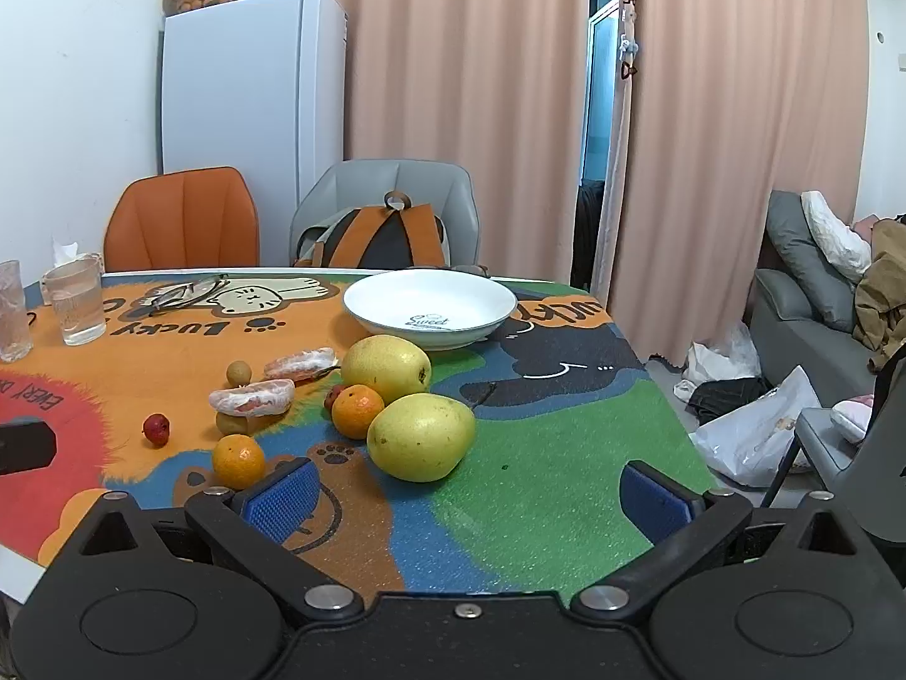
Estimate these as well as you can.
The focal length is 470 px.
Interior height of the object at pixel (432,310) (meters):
0.033 m
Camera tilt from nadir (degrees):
65 deg
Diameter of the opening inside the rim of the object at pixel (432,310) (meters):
0.186 m
